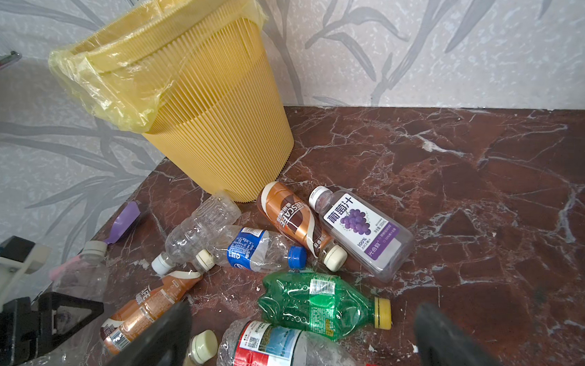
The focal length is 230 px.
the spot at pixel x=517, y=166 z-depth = 33.3cm
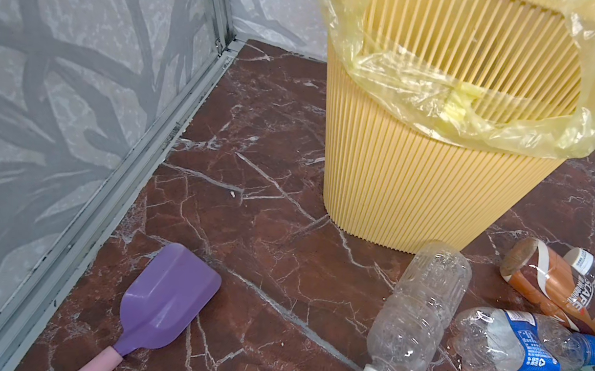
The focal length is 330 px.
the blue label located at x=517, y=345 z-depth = 27.0cm
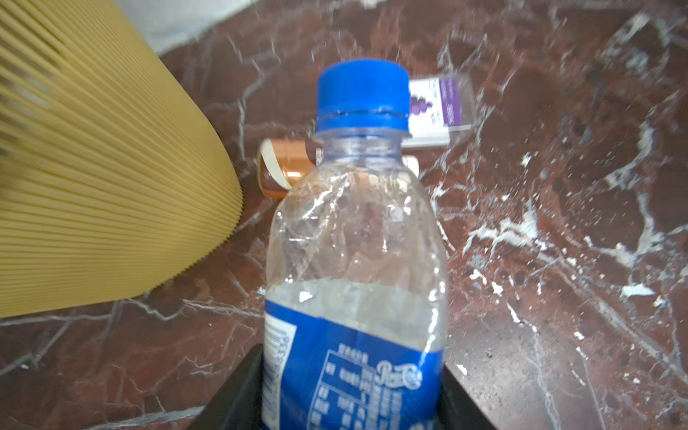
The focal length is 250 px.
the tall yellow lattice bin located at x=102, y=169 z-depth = 12.8cm
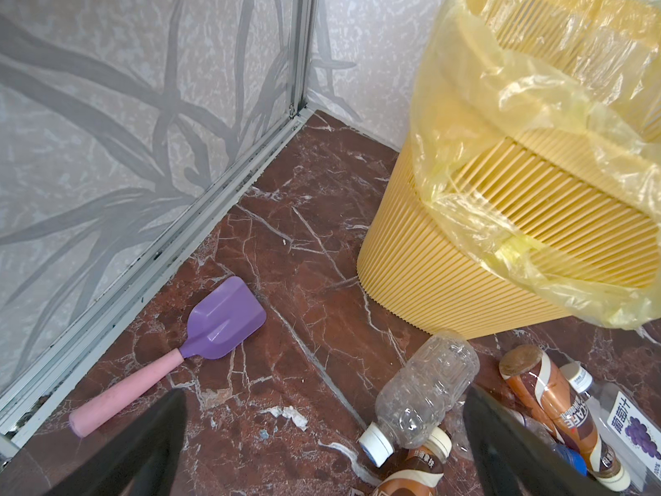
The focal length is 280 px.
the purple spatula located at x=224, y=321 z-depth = 33.0cm
